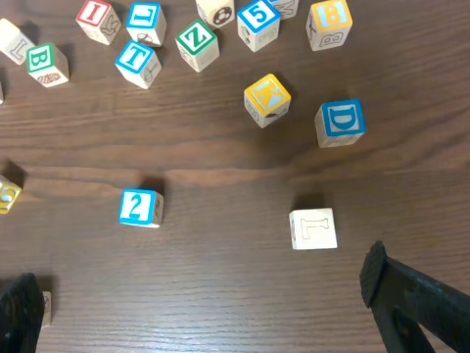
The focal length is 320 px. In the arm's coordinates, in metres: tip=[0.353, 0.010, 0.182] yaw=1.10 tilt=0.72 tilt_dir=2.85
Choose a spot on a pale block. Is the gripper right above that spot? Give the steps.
Pale block: pixel (312, 227)
Spot straight below the gripper: (227, 274)
Error right in the picture ≈ 0.068 m
Error up in the picture ≈ 0.036 m
Picture right, in the arm's axes = (cos(yaw), sin(yaw)) = (cos(1.10), sin(1.10)) = (0.454, 0.891)
Picture up, in the arm's axes = (-sin(yaw), cos(yaw)) = (-0.891, 0.454)
Move = error right · picture right + error up · picture up = 0.068 · (0.454, 0.891) + 0.036 · (-0.891, 0.454) = (-0.001, 0.077) m
Target = tip + move = (0.353, 0.010) + (-0.001, 0.077) = (0.352, 0.087) m
Length of the move = √((-0.001)² + 0.077²) = 0.077 m
Lined up (within 0.02 m)? 0.077 ≥ 0.02, so no
